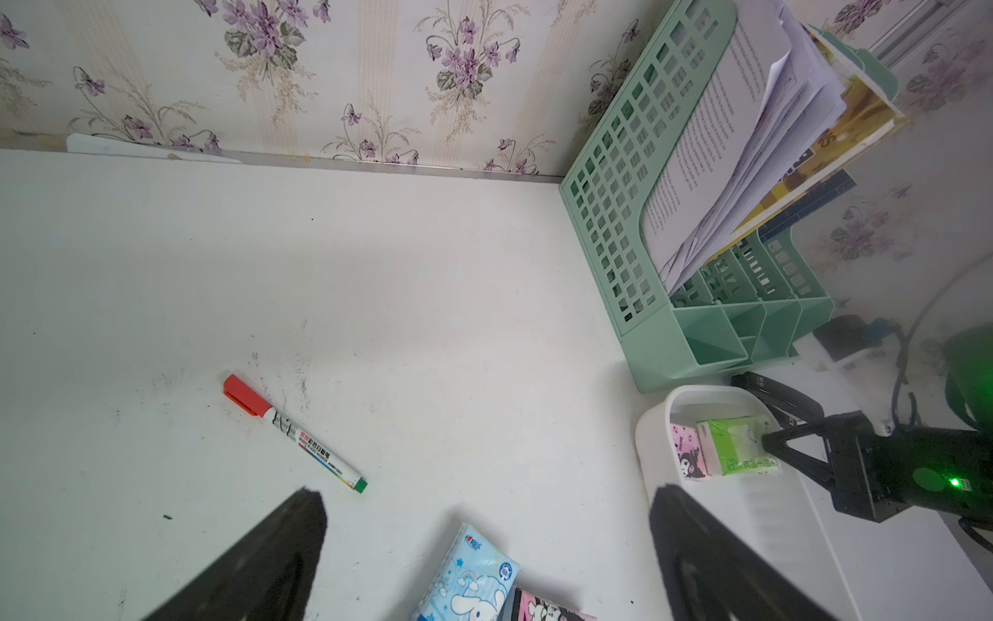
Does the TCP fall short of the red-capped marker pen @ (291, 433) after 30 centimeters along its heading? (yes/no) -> no
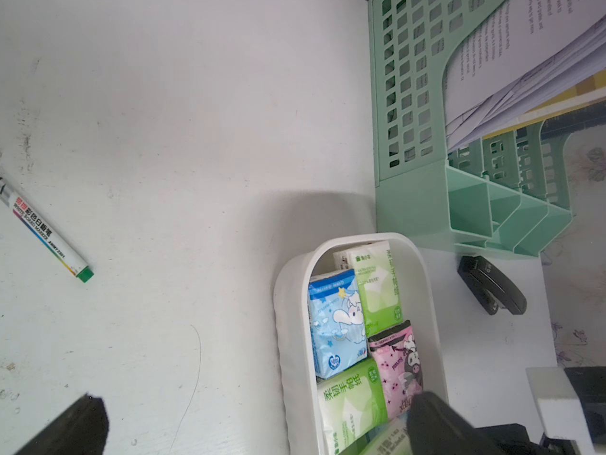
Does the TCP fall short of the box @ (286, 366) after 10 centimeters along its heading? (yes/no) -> yes
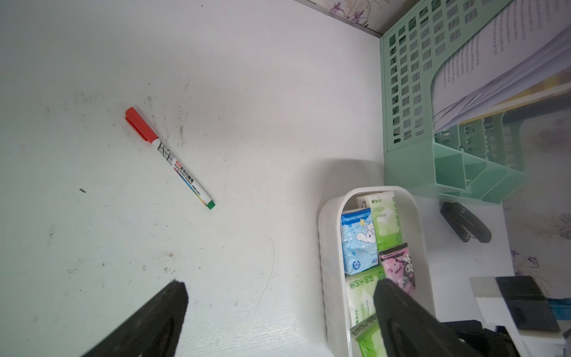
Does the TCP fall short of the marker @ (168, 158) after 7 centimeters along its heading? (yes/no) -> yes
